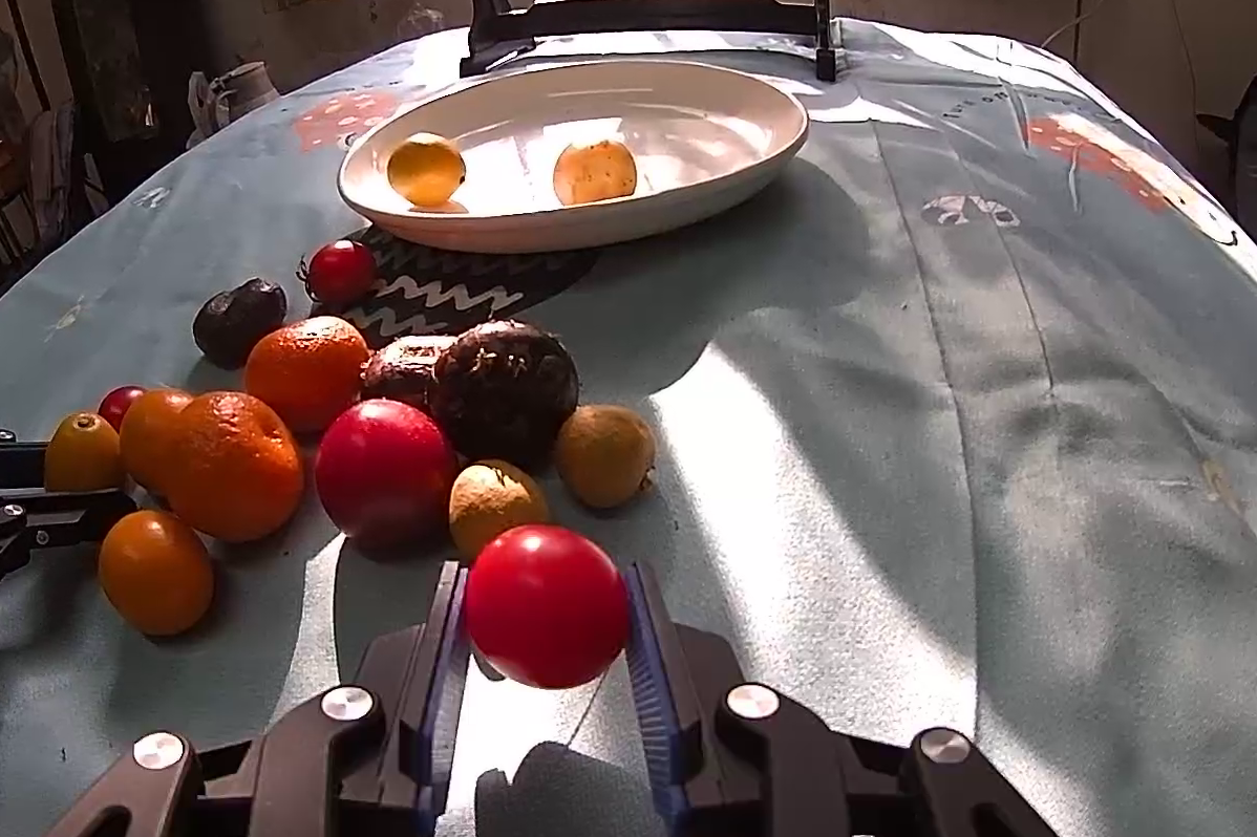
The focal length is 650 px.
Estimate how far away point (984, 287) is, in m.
0.20
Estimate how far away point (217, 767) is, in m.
0.07
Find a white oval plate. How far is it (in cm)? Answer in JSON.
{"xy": [708, 133], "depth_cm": 35.2}
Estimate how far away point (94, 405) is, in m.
0.26
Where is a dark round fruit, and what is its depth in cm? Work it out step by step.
Pixel: (505, 389)
Edge pixels: (433, 381), (576, 404)
Size in pixels = √((576 - 433)² + (404 - 381)²) = 145 px
True size ≈ 4.0 cm
Distance from the camera = focal length × true size / size in pixels = 650 × 4.0 / 145 = 17.9 cm
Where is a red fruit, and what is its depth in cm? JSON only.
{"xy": [546, 606], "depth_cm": 10.4}
